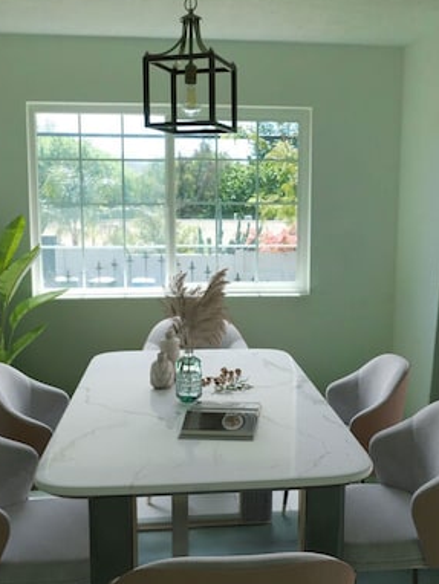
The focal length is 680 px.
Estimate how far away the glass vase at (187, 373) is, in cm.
251.0
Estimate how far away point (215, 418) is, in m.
2.250
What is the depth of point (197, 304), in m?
2.793
